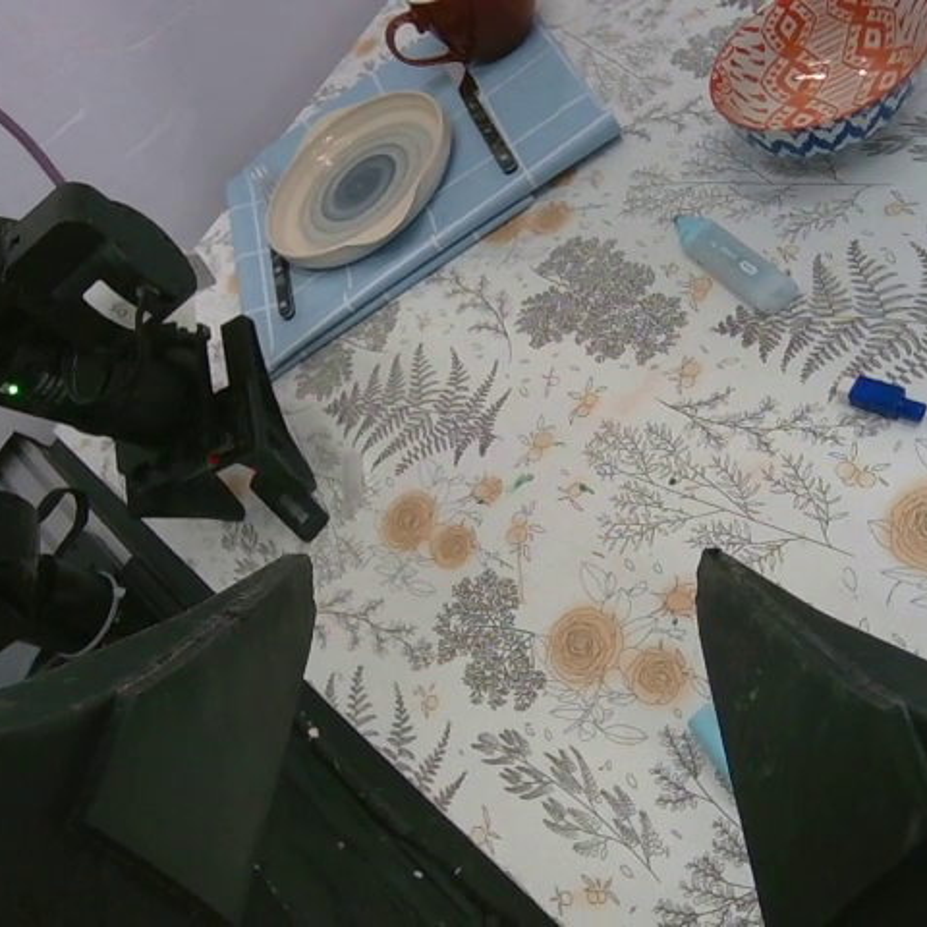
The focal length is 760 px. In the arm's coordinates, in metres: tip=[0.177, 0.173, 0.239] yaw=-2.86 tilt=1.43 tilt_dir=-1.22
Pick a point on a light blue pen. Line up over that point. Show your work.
Light blue pen: at (711, 246)
Where the gripper would land: (757, 762)
Offset right in the image: about 0.024 m, ignoring height (the point only appears left of the landing spot because of the viewpoint)
Offset up in the image: about 0.279 m
Image right, in the arm's axes = (cos(yaw), sin(yaw)) = (cos(-2.86), sin(-2.86)) = (-0.961, -0.278)
Image up, in the arm's axes = (-sin(yaw), cos(yaw)) = (0.278, -0.961)
Move = offset right * image right + offset up * image up = 0.024 * (-0.961, -0.278) + 0.279 * (0.278, -0.961) = (0.054, -0.275) m
New position = tip + move = (0.177, 0.173) + (0.054, -0.275) = (0.231, -0.102) m
Distance to move = sqrt(0.054^2 + (-0.275)^2) = 0.280 m
Already lined up (within 0.02 m)? 0.280 >= 0.02, so no
